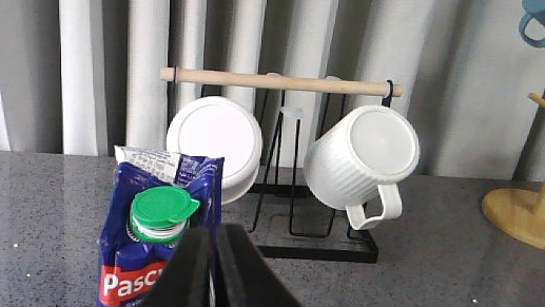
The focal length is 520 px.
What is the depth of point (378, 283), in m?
0.517
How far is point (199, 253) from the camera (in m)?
0.101
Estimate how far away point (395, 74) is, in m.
0.668
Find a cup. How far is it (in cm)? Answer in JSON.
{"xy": [362, 159], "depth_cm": 45.5}
